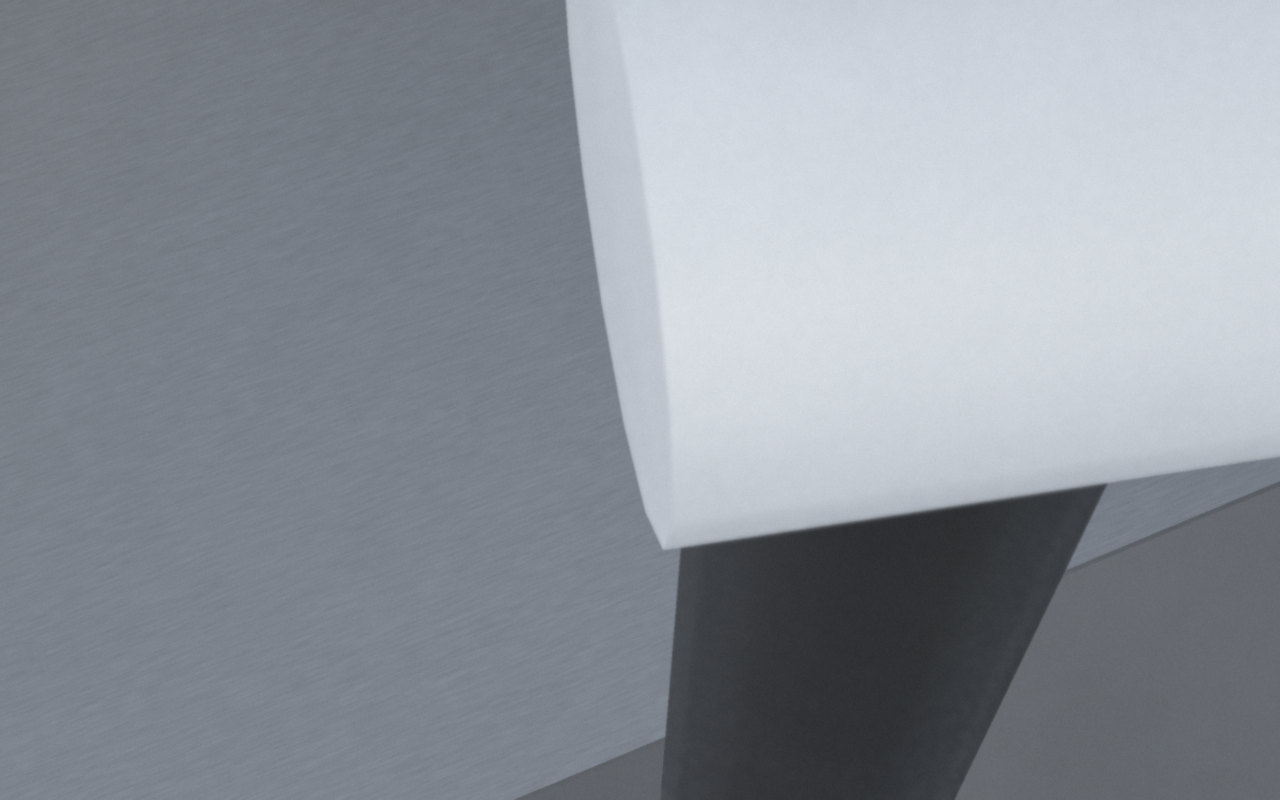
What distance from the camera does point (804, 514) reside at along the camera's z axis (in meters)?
0.193

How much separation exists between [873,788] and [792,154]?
14.1 centimetres

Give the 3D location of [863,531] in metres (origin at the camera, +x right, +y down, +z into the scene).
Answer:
(0.021, 0.012, 0.221)

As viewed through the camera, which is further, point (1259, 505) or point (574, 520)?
point (574, 520)

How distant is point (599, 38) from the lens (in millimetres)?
189

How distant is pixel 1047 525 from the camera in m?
0.225

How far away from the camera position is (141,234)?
1738 millimetres

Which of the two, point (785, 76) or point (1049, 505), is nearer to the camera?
point (785, 76)

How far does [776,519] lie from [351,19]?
5.514 feet

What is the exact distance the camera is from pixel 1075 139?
0.173m

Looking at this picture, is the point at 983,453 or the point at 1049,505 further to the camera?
the point at 1049,505

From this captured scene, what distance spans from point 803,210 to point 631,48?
0.017 meters

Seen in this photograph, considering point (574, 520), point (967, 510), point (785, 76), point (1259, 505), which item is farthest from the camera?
point (574, 520)

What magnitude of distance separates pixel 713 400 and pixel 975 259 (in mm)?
22

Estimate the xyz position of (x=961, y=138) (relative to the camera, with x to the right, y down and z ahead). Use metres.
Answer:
(0.024, -0.019, 0.173)

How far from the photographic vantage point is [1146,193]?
17.4cm

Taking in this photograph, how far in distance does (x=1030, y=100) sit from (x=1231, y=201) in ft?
0.056

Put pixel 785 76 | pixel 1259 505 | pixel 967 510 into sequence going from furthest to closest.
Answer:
pixel 1259 505
pixel 967 510
pixel 785 76

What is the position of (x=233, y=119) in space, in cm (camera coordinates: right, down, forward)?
(-31.0, -21.4, 178.5)

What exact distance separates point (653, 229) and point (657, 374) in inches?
0.58

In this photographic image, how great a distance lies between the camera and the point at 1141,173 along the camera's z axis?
0.570 feet

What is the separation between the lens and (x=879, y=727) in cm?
27.2

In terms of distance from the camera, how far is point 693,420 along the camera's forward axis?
176mm
